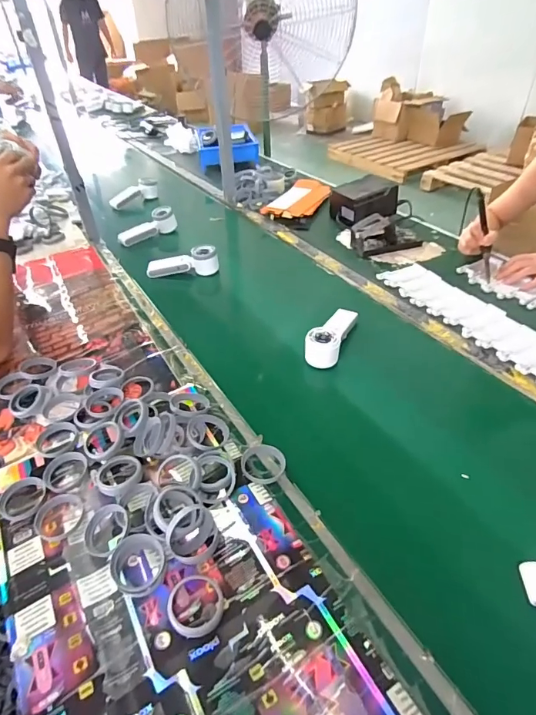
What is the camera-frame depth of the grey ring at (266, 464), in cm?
58.0
